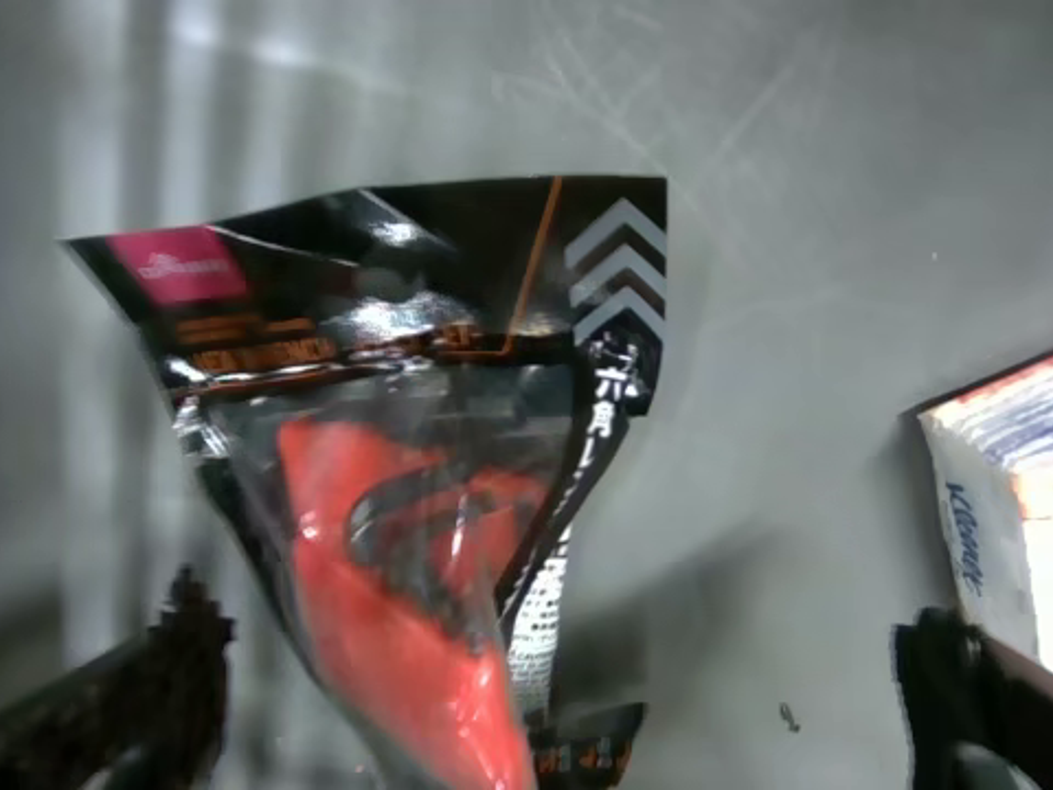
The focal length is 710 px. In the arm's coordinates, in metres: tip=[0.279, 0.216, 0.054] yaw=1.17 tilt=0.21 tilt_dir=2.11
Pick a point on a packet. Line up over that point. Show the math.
Packet: pixel (402, 332)
Where the gripper would land: (540, 564)
Offset right in the image: about -0.020 m
Offset up in the image: about 0.037 m
Image right, in the arm's axes = (cos(yaw), sin(yaw)) = (cos(1.17), sin(1.17)) = (0.390, 0.921)
Image up, in the arm's axes = (-sin(yaw), cos(yaw)) = (-0.921, 0.390)
Move = offset right * image right + offset up * image up = -0.020 * (0.390, 0.921) + 0.037 * (-0.921, 0.390) = (-0.042, -0.004) m
New position = tip + move = (0.279, 0.216) + (-0.042, -0.004) = (0.237, 0.212) m
Distance to move = sqrt((-0.042)^2 + (-0.004)^2) = 0.042 m
Lined up to begin with (within 0.02 m)? 0.042 >= 0.02, so no
